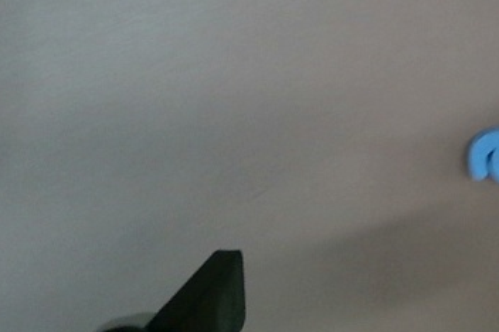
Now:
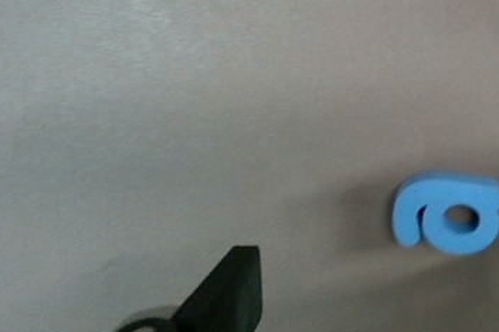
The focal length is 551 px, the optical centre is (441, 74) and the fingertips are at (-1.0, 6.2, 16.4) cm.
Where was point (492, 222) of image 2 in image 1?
out of view
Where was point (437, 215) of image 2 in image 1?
out of view
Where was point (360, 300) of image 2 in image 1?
[439, 221]
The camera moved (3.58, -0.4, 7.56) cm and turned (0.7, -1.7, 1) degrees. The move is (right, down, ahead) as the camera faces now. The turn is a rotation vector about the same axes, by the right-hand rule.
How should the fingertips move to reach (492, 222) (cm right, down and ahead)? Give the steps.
In image 1: out of view, so can't triangulate
Estimated depth ~ 17.0 cm
Right of the camera = (x - centre x) * depth / focal length = (492 - 441) * 17.0 / 551 = 1.6 cm
Down from the camera = (y - centre y) * depth / focal length = (222 - 74) * 17.0 / 551 = 4.6 cm
Offset = (right, down, depth) - fingertips = (1.6, 4.6, 17.0) - (-1.0, 6.2, 16.4) = (2.6, -1.6, 0.6) cm
Between the fingers? maybe
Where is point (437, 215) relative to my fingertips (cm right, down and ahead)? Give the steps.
In image 1: out of view, so can't triangulate
Estimated depth ~ 17.1 cm
Right of the camera = (x - centre x) * depth / focal length = (437 - 441) * 17.1 / 551 = -0.1 cm
Down from the camera = (y - centre y) * depth / focal length = (215 - 74) * 17.1 / 551 = 4.4 cm
Offset = (right, down, depth) - fingertips = (-0.1, 4.4, 17.1) - (-1.0, 6.2, 16.4) = (0.9, -1.8, 0.7) cm
Between the fingers? maybe
